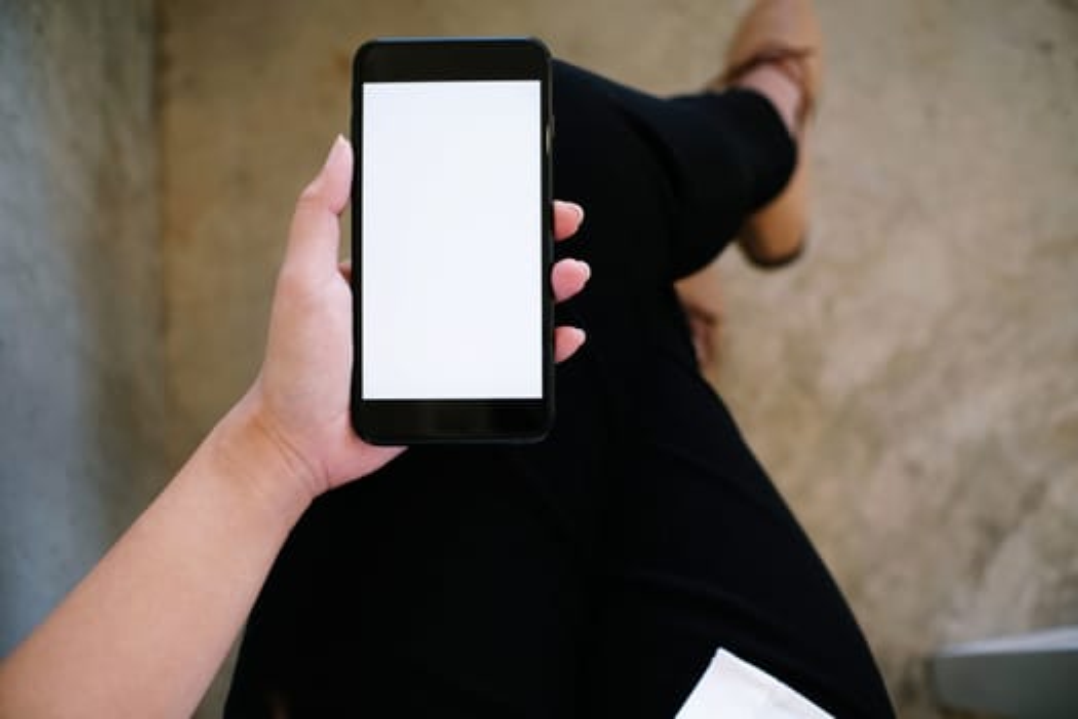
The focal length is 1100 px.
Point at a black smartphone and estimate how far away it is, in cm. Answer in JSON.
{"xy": [450, 239], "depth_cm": 44.1}
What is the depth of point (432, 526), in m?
0.456
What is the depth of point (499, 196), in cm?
44.0
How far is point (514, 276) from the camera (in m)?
0.440
